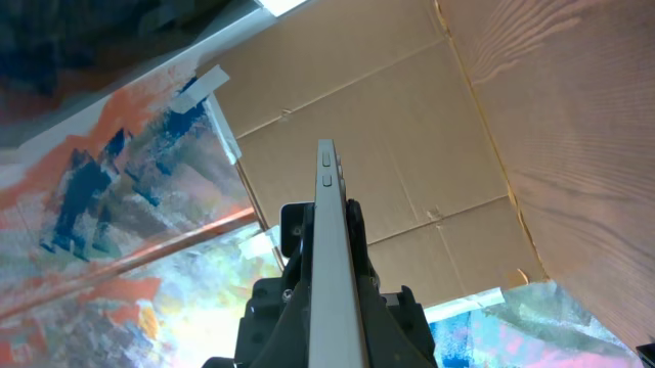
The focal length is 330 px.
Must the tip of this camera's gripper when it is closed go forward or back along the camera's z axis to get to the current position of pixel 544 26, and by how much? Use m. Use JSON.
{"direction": "forward", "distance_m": 0.257}

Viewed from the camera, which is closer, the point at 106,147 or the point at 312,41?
the point at 312,41

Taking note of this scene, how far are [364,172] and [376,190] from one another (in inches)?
2.09

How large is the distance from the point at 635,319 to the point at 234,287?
859 mm

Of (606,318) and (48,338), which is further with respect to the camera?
(48,338)

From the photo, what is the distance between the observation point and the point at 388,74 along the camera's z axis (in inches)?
29.85

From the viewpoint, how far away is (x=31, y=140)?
103.7 centimetres

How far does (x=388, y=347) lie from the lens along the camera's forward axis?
6.3 cm

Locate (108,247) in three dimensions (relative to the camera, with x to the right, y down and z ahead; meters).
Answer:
(-0.678, 0.207, 1.037)

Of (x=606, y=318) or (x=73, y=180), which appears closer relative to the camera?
(x=606, y=318)

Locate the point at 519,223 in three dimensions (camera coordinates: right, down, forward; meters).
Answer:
(0.445, 0.094, 0.753)

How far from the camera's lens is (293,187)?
859 millimetres

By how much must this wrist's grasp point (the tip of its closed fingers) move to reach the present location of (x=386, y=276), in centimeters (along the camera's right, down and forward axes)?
(15.8, 20.6, 75.2)

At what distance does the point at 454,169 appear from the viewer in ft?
2.51

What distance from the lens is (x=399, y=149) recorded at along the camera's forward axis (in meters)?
0.79

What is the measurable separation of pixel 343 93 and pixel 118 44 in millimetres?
637

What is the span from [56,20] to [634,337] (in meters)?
1.43

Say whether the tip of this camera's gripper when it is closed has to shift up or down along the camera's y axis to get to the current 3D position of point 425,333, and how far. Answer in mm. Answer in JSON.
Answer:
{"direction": "down", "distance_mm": 46}

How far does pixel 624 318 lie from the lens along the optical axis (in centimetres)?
45.1

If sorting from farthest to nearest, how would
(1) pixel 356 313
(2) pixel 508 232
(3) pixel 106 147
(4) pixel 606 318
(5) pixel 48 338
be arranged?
(5) pixel 48 338
(3) pixel 106 147
(2) pixel 508 232
(4) pixel 606 318
(1) pixel 356 313

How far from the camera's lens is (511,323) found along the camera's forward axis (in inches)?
31.37

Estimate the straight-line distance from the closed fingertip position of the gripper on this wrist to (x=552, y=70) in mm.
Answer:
414

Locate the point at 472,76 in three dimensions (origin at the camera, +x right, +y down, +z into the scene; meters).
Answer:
(0.307, -0.220, 0.685)

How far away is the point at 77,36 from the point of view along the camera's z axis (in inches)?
36.16

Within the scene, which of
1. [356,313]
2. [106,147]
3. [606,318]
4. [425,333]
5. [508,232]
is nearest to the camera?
[356,313]

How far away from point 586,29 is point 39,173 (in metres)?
1.38

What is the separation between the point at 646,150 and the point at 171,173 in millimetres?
969
